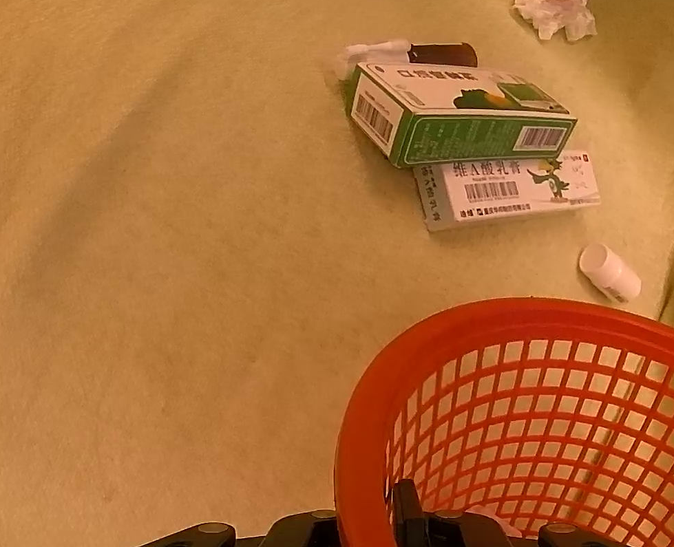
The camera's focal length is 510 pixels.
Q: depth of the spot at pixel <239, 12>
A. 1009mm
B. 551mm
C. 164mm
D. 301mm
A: D
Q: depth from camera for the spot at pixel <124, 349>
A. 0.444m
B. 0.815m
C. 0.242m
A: C
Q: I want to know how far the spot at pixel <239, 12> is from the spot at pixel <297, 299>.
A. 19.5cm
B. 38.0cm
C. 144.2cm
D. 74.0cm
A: A
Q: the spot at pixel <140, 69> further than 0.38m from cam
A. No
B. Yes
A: A
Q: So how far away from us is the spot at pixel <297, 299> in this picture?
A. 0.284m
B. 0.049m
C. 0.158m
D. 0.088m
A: A
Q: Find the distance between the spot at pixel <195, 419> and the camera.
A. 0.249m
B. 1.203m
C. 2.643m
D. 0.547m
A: A
